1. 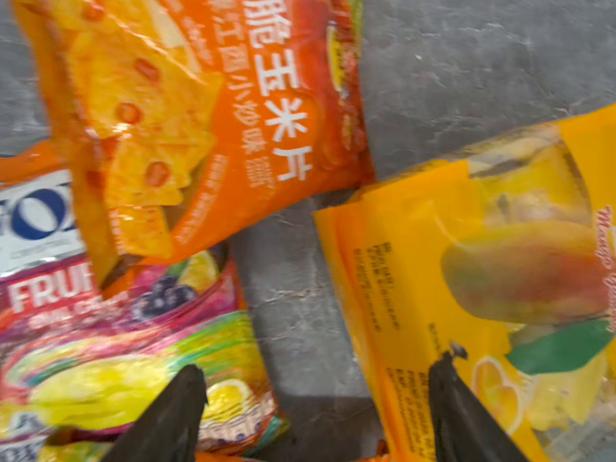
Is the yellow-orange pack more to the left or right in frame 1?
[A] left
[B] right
[B]
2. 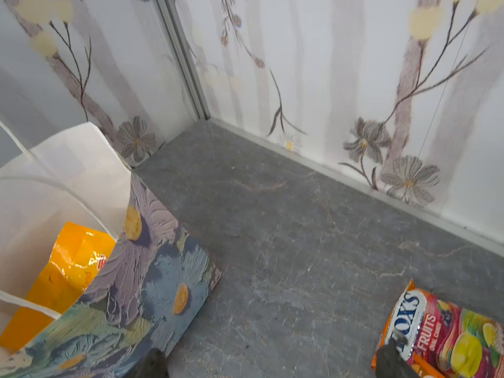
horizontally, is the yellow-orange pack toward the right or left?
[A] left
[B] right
[A]
